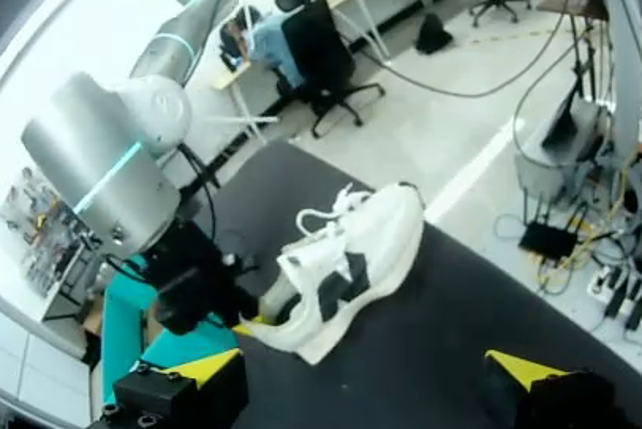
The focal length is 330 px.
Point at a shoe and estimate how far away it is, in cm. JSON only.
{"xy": [350, 263], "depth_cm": 41.5}
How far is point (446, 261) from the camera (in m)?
0.485
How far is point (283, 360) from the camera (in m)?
0.512
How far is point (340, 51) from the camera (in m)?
2.124
